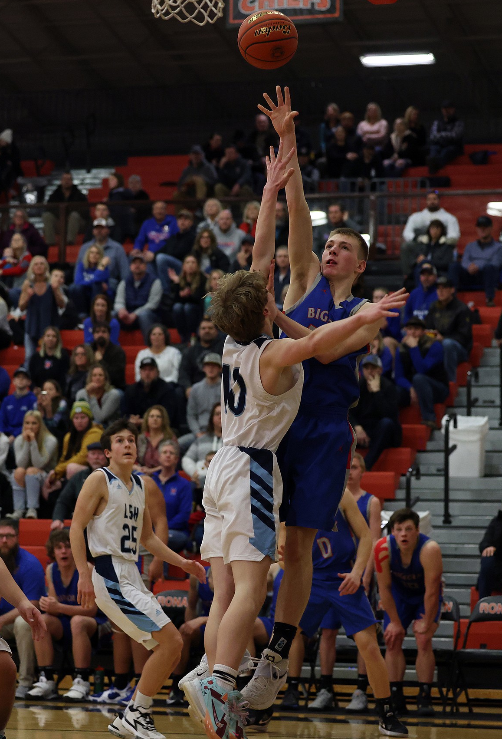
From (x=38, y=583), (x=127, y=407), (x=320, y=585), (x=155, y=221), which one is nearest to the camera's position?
(x=320, y=585)

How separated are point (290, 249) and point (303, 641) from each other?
4341mm

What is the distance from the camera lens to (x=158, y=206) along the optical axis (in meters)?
15.0

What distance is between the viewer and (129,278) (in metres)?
14.1

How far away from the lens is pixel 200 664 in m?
5.20

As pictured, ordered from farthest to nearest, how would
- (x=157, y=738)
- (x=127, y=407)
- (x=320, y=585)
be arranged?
(x=127, y=407), (x=320, y=585), (x=157, y=738)

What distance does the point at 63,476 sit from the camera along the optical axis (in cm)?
1125

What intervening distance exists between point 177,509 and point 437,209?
19.7 feet

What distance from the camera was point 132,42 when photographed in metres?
20.7

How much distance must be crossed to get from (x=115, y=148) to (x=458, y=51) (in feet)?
26.1

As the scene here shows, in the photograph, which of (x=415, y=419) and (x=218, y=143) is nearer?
(x=415, y=419)

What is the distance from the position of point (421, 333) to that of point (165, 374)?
10.1 feet

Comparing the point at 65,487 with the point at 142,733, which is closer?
the point at 142,733

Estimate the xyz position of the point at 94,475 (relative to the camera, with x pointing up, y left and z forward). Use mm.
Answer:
(-723, 1069, 7245)

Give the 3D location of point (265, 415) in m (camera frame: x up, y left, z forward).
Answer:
(-0.21, -0.07, 4.92)

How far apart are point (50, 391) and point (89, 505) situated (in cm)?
532

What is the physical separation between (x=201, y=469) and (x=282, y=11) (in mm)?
5369

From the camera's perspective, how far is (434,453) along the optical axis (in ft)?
38.7

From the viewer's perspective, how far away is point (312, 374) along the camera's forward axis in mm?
5336

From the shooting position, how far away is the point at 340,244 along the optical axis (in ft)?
18.0

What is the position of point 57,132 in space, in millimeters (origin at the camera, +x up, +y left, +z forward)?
(5357, 4380, 23963)

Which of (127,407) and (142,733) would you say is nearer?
(142,733)

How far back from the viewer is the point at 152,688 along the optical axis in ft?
22.5
